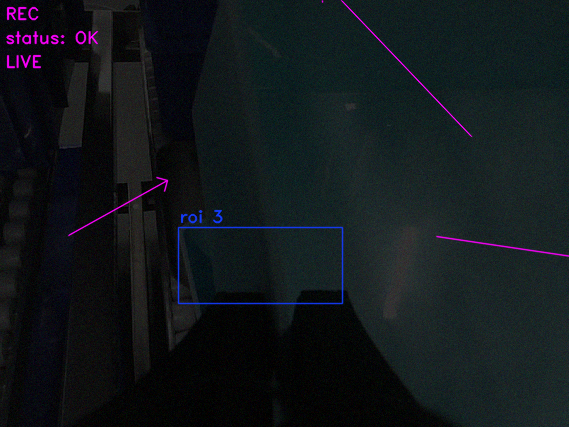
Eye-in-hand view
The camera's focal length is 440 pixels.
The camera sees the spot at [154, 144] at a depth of 62.8 cm.
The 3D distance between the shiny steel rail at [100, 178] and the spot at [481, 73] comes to 44.5 cm.
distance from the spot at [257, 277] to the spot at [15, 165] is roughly 53.3 cm
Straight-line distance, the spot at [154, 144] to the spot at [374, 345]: 58.1 cm.
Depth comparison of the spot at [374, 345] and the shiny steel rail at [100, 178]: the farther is the shiny steel rail at [100, 178].
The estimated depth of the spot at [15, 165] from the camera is 54.9 cm.
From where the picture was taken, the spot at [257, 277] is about 12.4 cm away.
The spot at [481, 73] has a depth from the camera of 25.3 cm.
